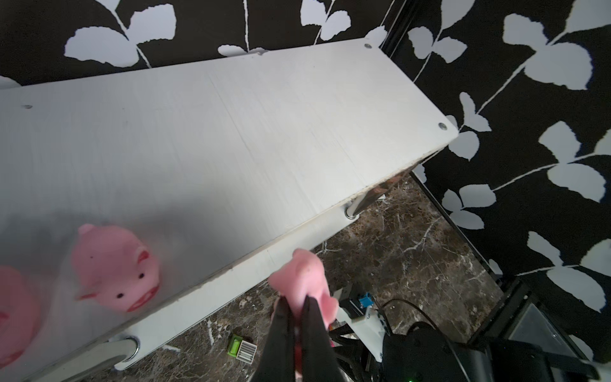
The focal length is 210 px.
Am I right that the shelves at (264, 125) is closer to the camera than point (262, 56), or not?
yes
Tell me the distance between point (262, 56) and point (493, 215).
0.735 m
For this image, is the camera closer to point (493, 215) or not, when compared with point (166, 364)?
no
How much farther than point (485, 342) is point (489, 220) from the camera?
0.378 m
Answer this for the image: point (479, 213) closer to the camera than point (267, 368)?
no
